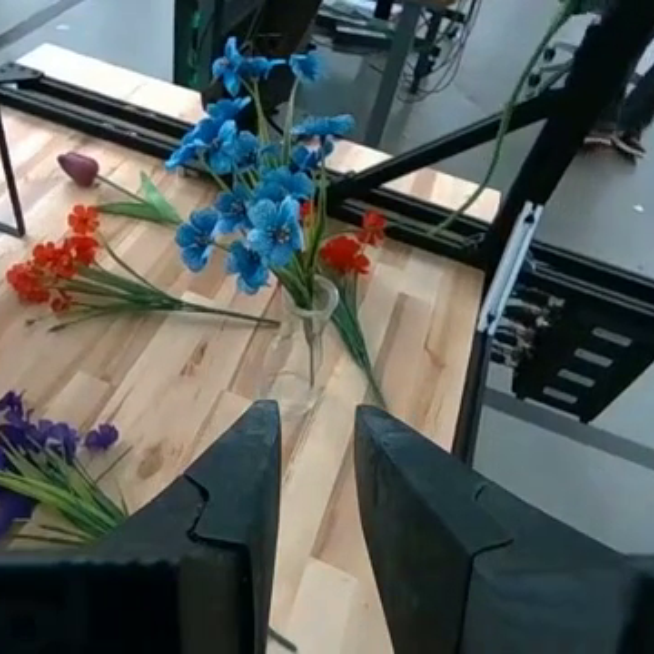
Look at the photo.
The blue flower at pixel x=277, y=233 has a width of 1 inch.
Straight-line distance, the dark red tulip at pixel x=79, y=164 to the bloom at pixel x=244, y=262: 19 inches.
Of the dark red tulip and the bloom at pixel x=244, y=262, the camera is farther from the dark red tulip.
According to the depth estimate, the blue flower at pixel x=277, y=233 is 12 inches from the camera.
